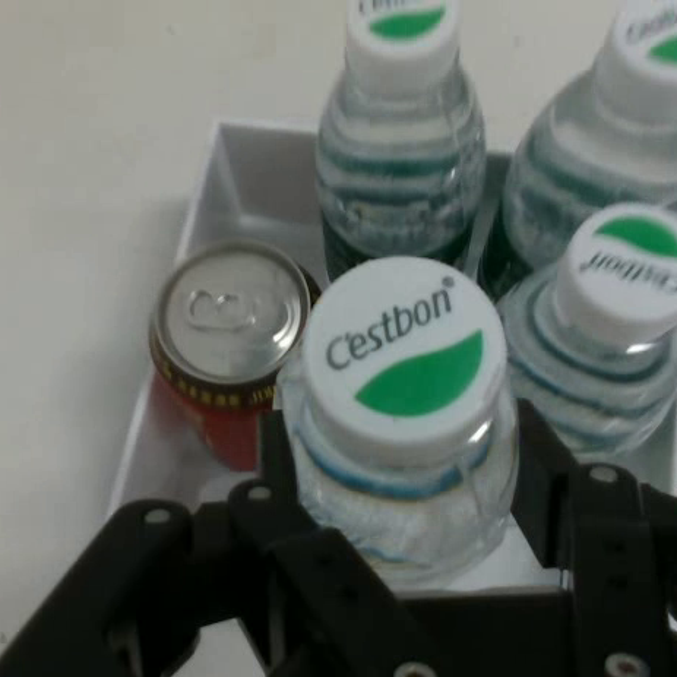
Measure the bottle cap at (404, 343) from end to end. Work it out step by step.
Actual span ~ 3.8 cm
Edges: (404, 258), (404, 464)
Span in pixels = 464 - 258 = 206 px
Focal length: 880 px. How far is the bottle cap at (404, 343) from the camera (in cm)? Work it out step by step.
Depth = focal length * actual span / span in pixels = 880 * 3.8 / 206 = 16.2 cm
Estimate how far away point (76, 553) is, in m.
0.40
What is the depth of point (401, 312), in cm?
15.8
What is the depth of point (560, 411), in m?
0.25
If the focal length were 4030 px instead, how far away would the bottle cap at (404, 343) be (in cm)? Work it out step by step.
Depth = focal length * actual span / span in pixels = 4030 * 3.8 / 206 = 74.3 cm
